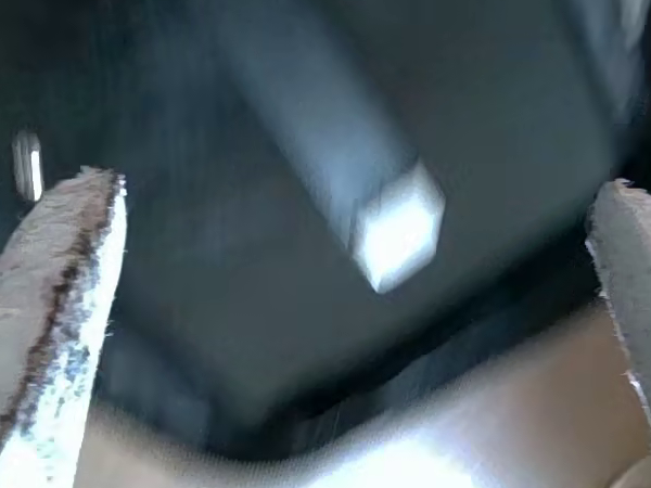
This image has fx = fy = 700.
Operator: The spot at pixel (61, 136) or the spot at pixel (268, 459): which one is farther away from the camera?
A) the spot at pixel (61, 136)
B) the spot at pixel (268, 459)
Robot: B)
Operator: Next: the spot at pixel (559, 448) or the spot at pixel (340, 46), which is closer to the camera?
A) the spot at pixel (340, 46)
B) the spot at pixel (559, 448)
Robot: A)
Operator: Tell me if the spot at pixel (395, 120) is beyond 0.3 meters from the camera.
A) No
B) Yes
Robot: A)
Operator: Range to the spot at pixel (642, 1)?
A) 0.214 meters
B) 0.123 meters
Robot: A)
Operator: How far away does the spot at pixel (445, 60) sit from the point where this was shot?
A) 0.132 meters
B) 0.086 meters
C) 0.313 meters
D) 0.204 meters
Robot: D)
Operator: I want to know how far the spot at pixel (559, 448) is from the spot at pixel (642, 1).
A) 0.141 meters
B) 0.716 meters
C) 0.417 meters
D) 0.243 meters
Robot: C)
